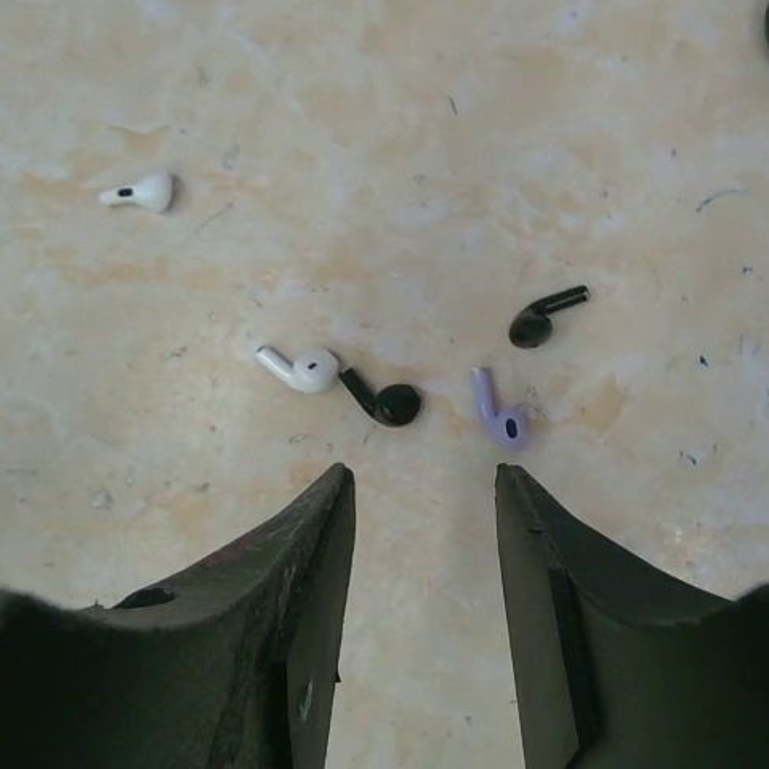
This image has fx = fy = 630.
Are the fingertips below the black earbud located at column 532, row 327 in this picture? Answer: yes
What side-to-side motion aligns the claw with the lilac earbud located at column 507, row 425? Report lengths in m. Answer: 0.025 metres to the right
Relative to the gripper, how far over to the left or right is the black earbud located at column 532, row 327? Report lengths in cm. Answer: 3.4 centimetres to the right
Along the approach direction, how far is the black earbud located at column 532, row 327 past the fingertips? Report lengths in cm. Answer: around 7.7 centimetres
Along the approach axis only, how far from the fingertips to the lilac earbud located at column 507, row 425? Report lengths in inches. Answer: around 1.9 inches
